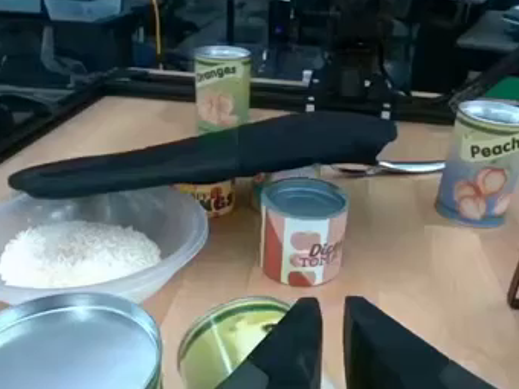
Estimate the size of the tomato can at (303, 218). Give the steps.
Actual size ≈ 7.8 cm
Edge pixels: (302, 286), (305, 179)
Size in the image = sqrt((305 - 302)^2 + (286 - 179)^2) = 107 px
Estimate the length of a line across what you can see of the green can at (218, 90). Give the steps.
Actual size ≈ 5.3 cm
Edge pixels: (196, 90), (249, 90)
Size in the image = 249 - 196 = 53 px
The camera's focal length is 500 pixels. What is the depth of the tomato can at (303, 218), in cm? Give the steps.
Distance from the camera = focal length * actual size / size in the image = 500 * 7.8 / 107 = 36.4 cm
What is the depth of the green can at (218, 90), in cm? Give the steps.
Distance from the camera = focal length * actual size / size in the image = 500 * 5.3 / 53 = 50.0 cm
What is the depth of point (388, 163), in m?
0.550
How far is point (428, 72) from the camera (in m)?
1.033
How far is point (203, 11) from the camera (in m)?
3.195
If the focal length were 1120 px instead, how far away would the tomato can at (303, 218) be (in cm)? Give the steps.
Distance from the camera = focal length * actual size / size in the image = 1120 * 7.8 / 107 = 81.6 cm
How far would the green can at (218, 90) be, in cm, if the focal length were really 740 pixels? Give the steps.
Distance from the camera = focal length * actual size / size in the image = 740 * 5.3 / 53 = 74.0 cm
